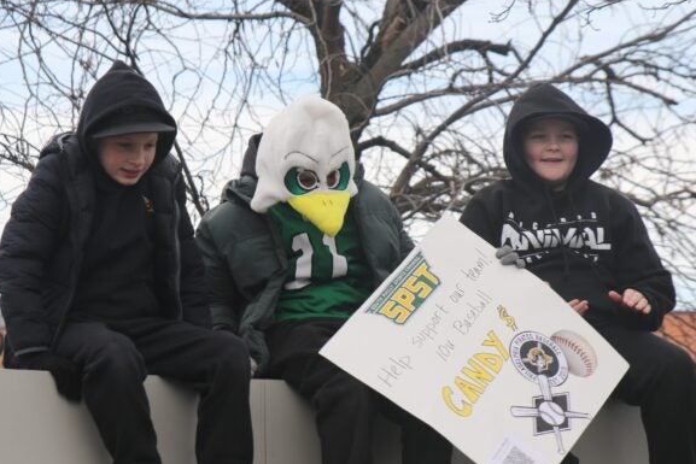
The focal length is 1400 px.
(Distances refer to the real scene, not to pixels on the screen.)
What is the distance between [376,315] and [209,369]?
605 millimetres

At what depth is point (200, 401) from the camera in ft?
14.1

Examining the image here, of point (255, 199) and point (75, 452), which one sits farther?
point (255, 199)

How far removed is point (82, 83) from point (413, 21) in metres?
1.91

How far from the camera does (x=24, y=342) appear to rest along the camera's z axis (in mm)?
4126

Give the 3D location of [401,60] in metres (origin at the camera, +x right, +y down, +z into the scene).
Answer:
(0.31, -1.00, 8.16)

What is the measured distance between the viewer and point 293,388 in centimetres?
467

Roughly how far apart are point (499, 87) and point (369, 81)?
2.57 feet

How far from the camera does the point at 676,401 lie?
467 cm

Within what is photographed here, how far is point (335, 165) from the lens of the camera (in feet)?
16.2

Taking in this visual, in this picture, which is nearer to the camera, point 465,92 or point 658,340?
point 658,340

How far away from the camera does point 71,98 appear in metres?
6.95

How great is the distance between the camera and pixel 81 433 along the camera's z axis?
419 cm

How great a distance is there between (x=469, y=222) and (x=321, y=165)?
59 centimetres

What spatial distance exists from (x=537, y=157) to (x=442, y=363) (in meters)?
1.01

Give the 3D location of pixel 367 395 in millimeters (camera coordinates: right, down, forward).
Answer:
(61, 516, 4411)

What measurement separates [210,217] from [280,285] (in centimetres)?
44

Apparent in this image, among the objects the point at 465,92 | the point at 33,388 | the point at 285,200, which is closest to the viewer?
the point at 33,388

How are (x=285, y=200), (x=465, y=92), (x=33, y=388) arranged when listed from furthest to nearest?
(x=465, y=92) → (x=285, y=200) → (x=33, y=388)

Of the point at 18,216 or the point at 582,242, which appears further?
the point at 582,242

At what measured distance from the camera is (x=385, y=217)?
5.08 meters

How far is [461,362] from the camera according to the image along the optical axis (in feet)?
14.9

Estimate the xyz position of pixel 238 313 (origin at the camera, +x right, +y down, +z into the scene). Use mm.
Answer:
(-394, 294, 5017)
